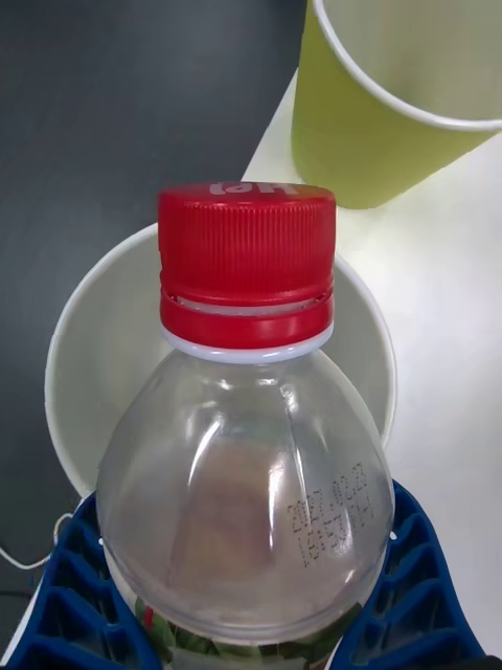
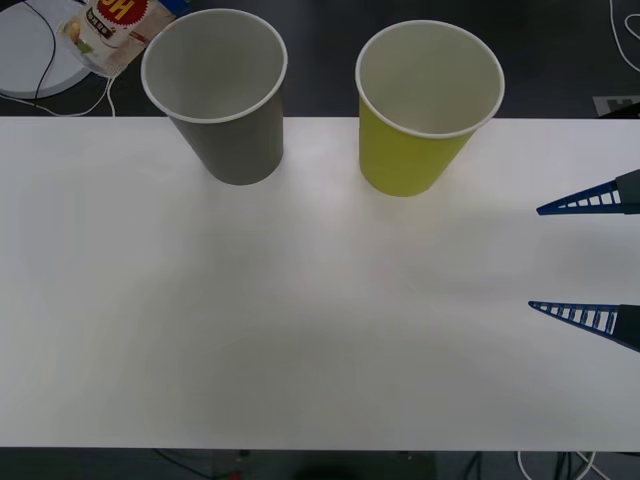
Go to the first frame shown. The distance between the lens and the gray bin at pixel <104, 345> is 30 cm.
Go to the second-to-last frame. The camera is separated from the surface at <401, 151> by 31 cm.
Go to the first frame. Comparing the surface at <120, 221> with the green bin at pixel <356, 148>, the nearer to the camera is the green bin at pixel <356, 148>.
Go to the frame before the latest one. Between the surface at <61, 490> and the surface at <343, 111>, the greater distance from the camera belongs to the surface at <61, 490>.
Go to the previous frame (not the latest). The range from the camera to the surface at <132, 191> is 121 cm.
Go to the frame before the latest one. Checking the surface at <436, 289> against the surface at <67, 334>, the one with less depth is the surface at <67, 334>.
